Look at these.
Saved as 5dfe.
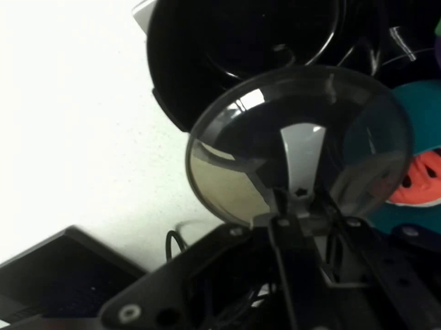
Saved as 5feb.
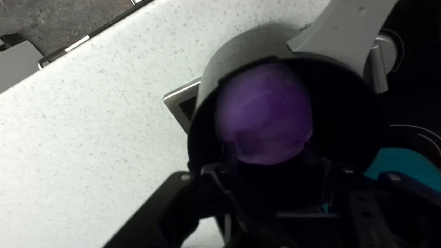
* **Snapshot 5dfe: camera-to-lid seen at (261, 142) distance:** 152 mm.
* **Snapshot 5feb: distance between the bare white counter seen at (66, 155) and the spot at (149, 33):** 167 mm.
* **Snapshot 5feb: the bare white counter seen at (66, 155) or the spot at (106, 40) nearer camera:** The spot at (106, 40).
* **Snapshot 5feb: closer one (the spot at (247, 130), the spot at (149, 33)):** The spot at (247, 130).
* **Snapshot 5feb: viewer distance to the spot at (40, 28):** 1102 mm.
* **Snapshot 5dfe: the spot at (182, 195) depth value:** 368 mm.
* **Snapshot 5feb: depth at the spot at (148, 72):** 218 mm.
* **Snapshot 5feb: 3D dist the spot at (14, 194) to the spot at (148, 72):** 245 mm.
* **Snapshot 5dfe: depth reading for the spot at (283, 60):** 243 mm.
